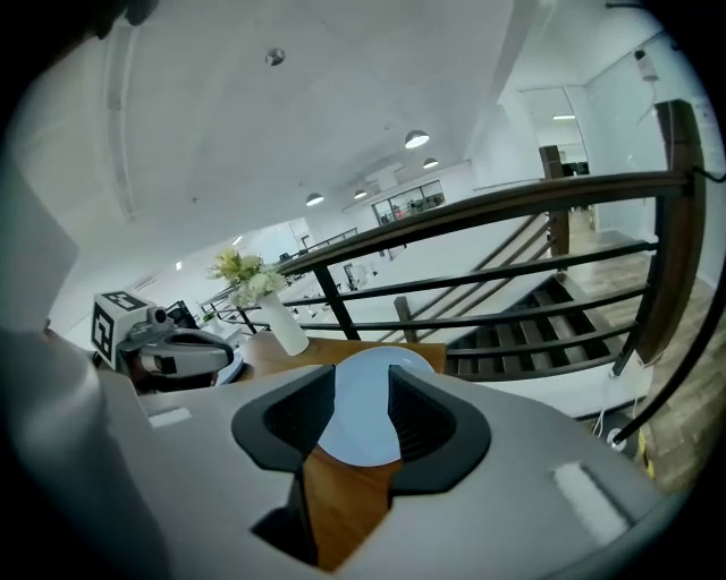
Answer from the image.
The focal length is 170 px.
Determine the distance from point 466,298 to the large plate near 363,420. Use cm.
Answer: roughly 205.5 cm
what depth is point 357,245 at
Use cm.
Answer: roughly 59.6 cm
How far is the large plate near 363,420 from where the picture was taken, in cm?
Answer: roughly 27.3 cm
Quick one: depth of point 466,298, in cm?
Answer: roughly 190.8 cm
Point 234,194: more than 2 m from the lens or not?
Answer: yep
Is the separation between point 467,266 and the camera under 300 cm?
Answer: yep
